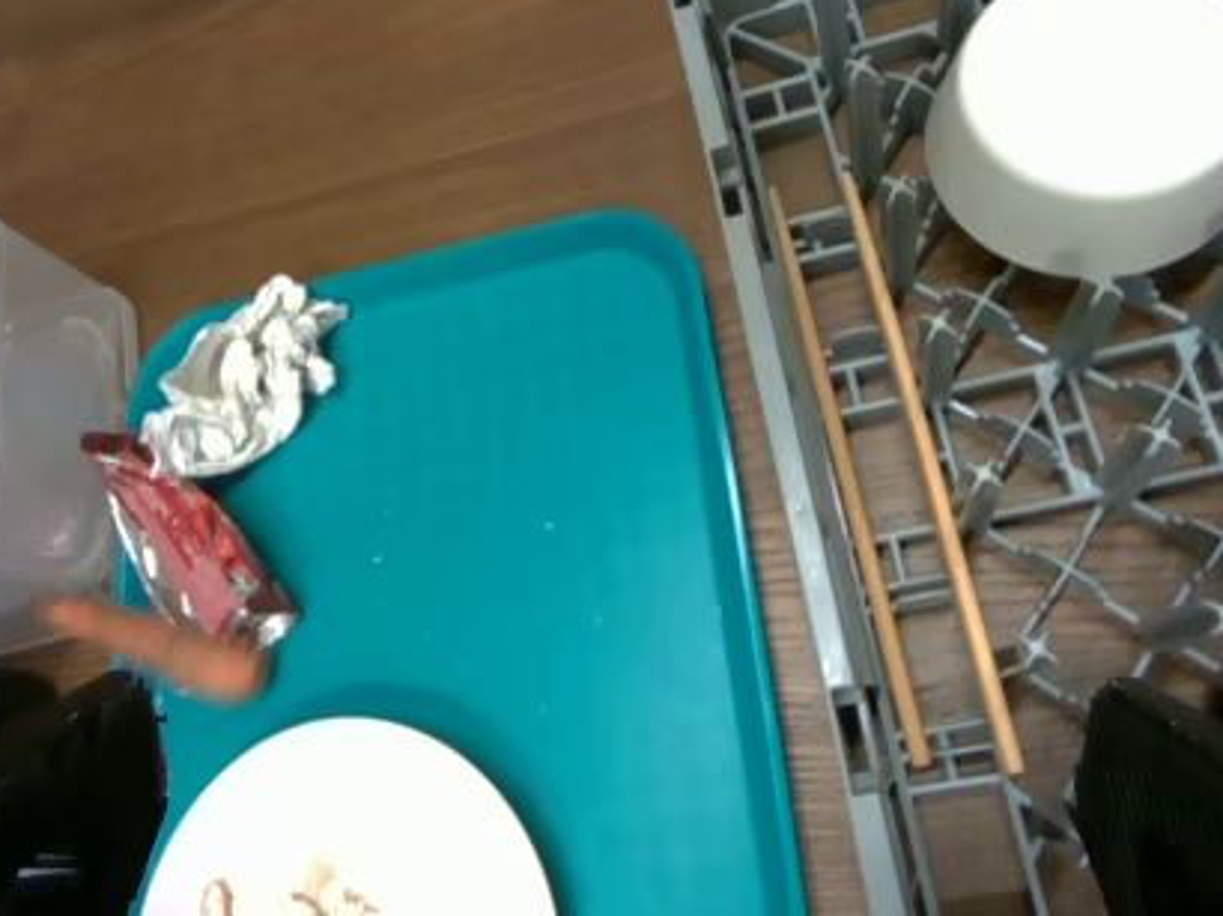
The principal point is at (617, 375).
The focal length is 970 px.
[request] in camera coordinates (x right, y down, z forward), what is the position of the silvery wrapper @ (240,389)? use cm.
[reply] (-18.0, 0.7, 46.1)
